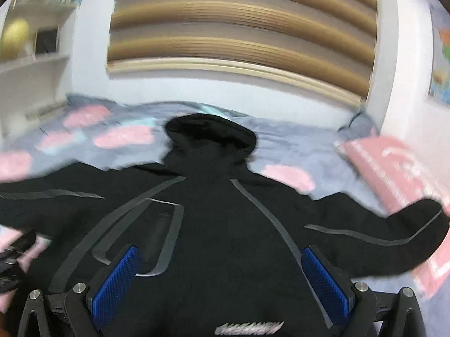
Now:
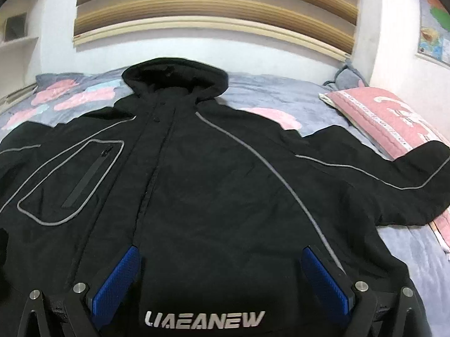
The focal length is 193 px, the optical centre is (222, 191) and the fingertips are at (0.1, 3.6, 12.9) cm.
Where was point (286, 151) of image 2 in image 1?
[297, 220]
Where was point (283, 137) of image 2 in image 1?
[297, 205]
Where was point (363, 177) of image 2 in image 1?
[355, 239]
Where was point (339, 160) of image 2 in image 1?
[338, 225]
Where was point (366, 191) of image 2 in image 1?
[353, 253]
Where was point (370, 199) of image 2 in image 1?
[358, 259]
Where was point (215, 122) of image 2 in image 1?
[247, 190]
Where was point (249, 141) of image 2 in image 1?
[273, 212]
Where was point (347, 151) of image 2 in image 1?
[346, 215]
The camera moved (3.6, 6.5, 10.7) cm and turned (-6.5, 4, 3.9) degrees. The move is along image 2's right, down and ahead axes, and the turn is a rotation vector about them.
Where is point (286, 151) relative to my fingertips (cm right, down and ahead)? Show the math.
In image 1: (297, 220)
Lens distortion: too large to triangulate
Estimated depth ≈ 25.9 cm
Right of the camera ≈ 9.0 cm
Down from the camera ≈ -5.5 cm
Offset = (right, down, depth) - fingertips = (9.0, -5.5, 25.9) - (0.1, 3.6, 12.9) = (8.9, -9.1, 13.0) cm
Would the fingertips close on that exact spot? no
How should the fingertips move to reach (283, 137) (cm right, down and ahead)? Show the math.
In image 1: (297, 205)
Lens distortion: too large to triangulate
Estimated depth ≈ 29.1 cm
Right of the camera ≈ 9.8 cm
Down from the camera ≈ -8.6 cm
Offset = (right, down, depth) - fingertips = (9.8, -8.6, 29.1) - (0.1, 3.6, 12.9) = (9.7, -12.2, 16.2) cm
Would the fingertips close on that exact spot? no
